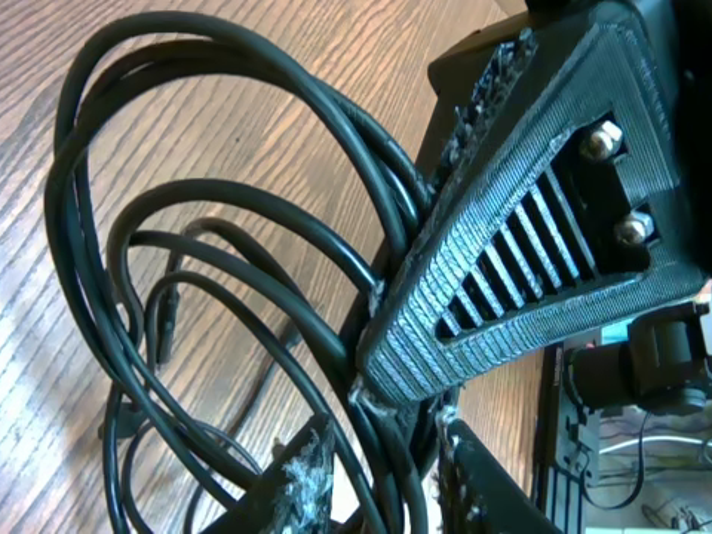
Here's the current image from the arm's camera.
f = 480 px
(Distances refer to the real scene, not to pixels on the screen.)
1. Next, the distance between the spot at pixel (x=445, y=215) and the spot at pixel (x=42, y=433). Reply in plain English.
Measured point to point, the spot at pixel (x=445, y=215) and the spot at pixel (x=42, y=433) are 258 millimeters apart.
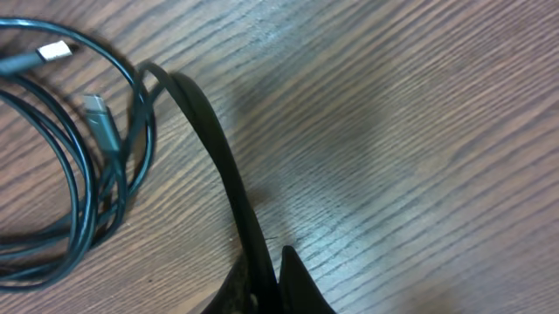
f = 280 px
2. Next, the distance between the spot at pixel (x=383, y=211) and the spot at pixel (x=315, y=274). Reply in plain English.
Measured point to point, the spot at pixel (x=383, y=211) and the spot at pixel (x=315, y=274) are 60 millimeters apart.
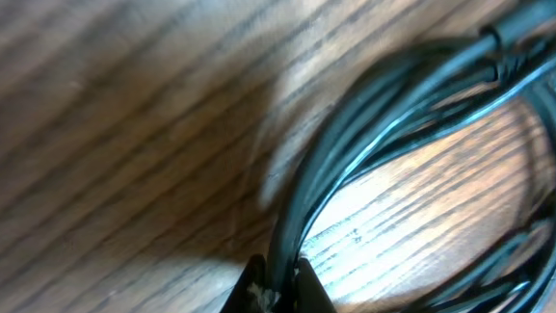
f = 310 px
3. Next, the distance between the spot at pixel (x=533, y=274) and the spot at pixel (x=466, y=247). Reply in plain English.
Measured point to point, the spot at pixel (x=533, y=274) and the spot at pixel (x=466, y=247) are 45 millimeters apart.
